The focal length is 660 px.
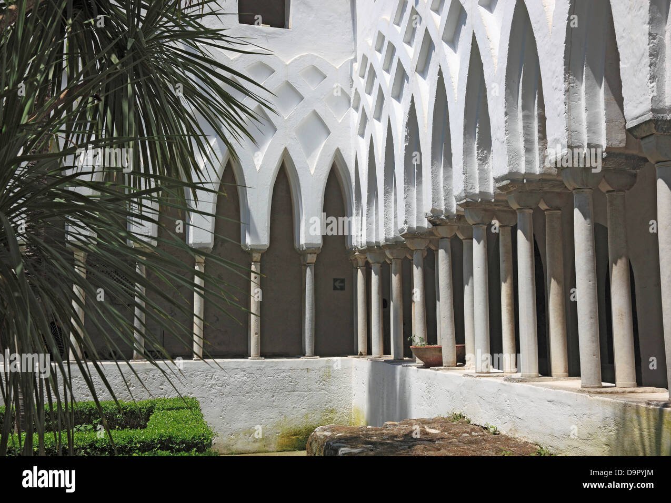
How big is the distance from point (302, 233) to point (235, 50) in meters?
8.85

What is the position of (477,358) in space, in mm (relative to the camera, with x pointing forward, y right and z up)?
(7514, 1614, -1221)

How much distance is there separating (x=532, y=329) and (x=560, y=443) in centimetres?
153

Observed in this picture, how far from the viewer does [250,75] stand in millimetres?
13577

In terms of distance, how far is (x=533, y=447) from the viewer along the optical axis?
5.53m

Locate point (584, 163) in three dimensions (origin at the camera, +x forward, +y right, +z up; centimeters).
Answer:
(535, 202, 71)

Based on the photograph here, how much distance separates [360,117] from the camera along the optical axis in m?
12.9

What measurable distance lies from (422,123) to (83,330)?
307 inches

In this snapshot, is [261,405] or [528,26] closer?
[528,26]

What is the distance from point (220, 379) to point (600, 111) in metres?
8.75

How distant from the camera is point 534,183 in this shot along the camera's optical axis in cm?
639

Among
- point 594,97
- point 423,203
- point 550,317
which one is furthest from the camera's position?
point 423,203

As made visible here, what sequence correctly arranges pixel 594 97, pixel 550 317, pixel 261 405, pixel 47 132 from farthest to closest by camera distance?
pixel 261 405, pixel 550 317, pixel 594 97, pixel 47 132

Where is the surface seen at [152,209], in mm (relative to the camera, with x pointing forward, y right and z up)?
(3234, -894, 205)

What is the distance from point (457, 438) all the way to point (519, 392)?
704 mm

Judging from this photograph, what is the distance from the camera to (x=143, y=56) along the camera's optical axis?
3908 mm

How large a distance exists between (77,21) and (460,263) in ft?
31.2

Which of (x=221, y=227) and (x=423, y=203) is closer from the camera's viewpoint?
(x=423, y=203)

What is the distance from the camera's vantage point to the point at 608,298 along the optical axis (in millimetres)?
10266

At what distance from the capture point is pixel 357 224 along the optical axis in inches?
518

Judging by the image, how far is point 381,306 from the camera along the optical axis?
12.3 meters

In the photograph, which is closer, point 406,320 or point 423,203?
point 423,203

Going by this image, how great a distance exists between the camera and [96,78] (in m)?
2.86
